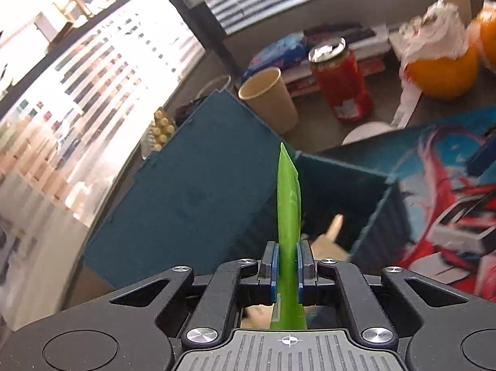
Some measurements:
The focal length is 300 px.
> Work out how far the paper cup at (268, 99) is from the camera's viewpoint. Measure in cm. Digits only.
45.7
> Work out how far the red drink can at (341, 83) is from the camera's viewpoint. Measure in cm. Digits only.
39.5
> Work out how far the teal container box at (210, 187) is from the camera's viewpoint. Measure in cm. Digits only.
26.5
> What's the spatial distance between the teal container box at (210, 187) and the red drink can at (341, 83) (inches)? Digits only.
9.3
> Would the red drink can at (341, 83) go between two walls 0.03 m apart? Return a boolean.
false
